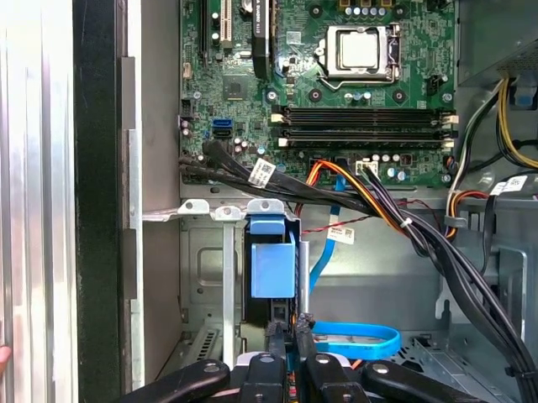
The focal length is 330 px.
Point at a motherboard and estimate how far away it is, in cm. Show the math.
Position in the image: (298, 83)
Edges: (181, 94), (452, 94)
Span in pixels = 452 − 181 = 271 px
Physical span ≈ 24.2 cm
Depth = focal length × physical span / span in pixels = 330 × 24.2 / 271 = 29.5 cm
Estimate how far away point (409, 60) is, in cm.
29.5
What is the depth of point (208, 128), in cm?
29.5
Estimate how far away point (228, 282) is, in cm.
16.2
